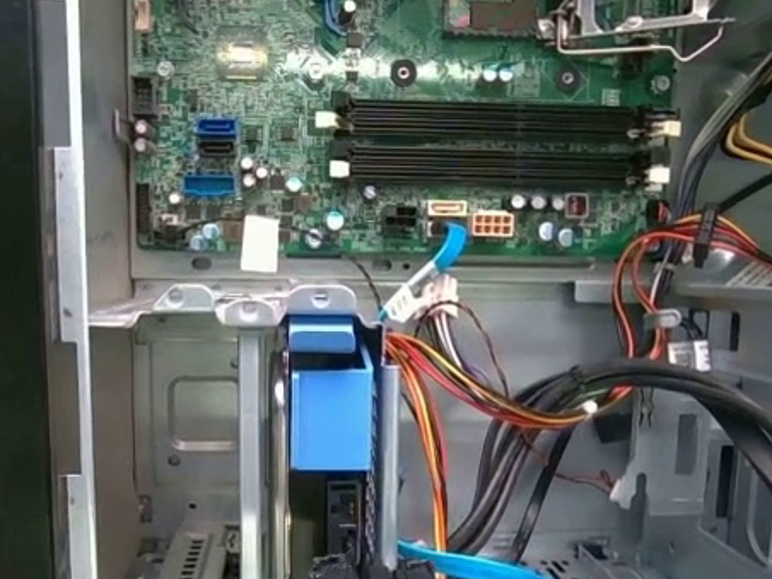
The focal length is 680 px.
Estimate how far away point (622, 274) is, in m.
0.307
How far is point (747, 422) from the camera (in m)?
0.236
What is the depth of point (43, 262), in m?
0.152
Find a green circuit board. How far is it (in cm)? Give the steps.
Position in the image: (234, 40)
Endpoints: (134, 93), (670, 93)
Size in the image = 670 - 134 = 536 px
Actual size: about 24.3 cm
Depth = focal length * actual size / size in the image = 680 * 24.3 / 536 = 30.8 cm
